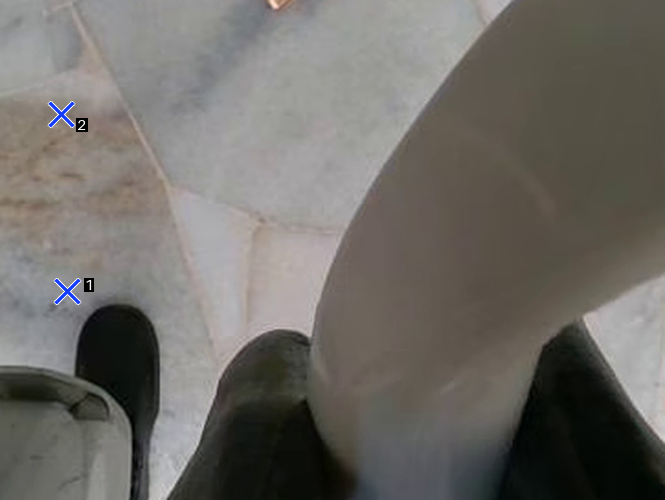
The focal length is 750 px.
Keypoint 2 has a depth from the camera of 62.8 cm.
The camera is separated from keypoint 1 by 63.6 cm.
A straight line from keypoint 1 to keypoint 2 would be 15.3 cm long.
